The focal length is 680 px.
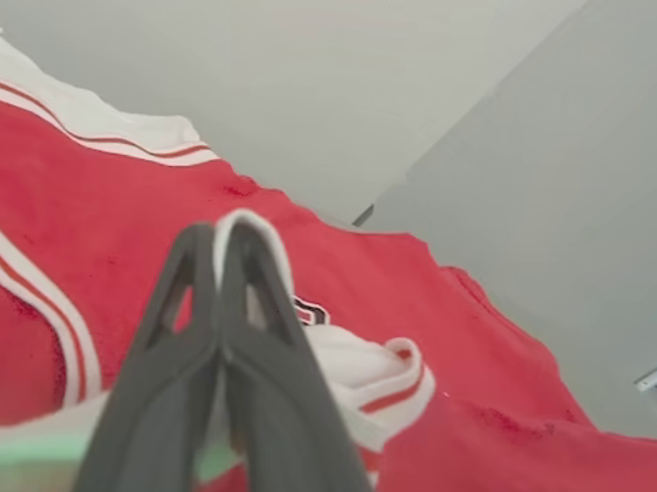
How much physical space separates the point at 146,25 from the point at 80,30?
0.06 m

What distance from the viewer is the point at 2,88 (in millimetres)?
274

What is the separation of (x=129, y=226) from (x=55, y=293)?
5.9 centimetres

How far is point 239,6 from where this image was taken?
0.56m

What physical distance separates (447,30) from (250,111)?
207 millimetres

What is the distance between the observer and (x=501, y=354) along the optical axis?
45.6 cm

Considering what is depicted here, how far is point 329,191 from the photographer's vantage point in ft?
2.52

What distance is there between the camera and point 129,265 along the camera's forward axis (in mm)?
260

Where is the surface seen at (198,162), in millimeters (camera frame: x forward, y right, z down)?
(357, -71, -45)

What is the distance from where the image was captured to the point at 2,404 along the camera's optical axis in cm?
18.8

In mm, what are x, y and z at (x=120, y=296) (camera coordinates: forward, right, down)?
(246, -77, 19)

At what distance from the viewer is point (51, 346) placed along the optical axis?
0.21 metres

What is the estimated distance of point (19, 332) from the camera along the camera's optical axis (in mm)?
207

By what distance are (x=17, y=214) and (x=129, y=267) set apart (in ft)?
0.16

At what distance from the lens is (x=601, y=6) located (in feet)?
2.27

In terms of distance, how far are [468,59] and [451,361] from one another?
0.39 metres

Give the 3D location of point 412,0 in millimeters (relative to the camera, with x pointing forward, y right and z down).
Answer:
(612, 77, -226)
